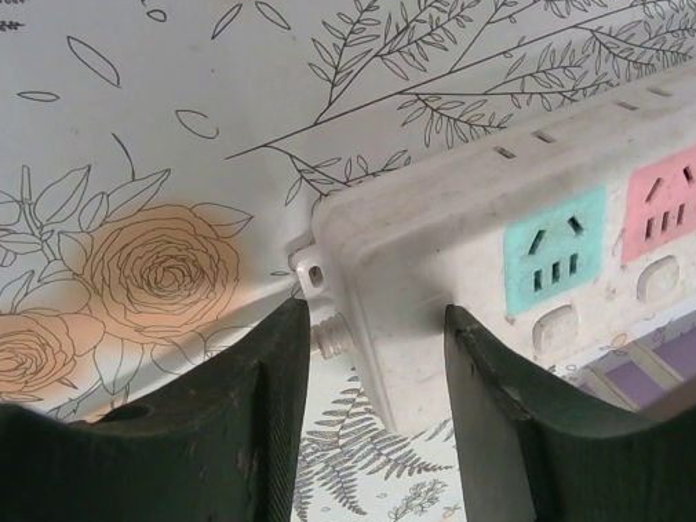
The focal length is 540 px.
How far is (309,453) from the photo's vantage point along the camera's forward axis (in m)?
0.20

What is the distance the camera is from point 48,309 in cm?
14.0

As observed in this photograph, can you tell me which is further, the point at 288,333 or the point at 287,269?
the point at 287,269

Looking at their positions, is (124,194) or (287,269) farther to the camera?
(287,269)

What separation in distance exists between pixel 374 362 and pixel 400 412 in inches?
0.93

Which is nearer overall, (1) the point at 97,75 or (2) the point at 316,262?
(1) the point at 97,75

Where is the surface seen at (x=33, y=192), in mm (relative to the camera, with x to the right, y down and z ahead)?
(-71, -16, 124)

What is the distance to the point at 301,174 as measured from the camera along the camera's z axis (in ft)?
0.48

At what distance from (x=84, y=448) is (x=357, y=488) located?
20.0 cm

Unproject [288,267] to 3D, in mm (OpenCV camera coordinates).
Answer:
(-17, 2, 160)

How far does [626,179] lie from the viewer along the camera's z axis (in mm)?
148

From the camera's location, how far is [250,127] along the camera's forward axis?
13.4 cm

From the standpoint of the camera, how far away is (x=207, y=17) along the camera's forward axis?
0.388 ft

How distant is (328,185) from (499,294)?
0.06 meters

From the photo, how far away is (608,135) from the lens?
0.14 meters

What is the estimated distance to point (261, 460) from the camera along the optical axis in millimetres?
101

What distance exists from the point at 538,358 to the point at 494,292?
0.126 feet
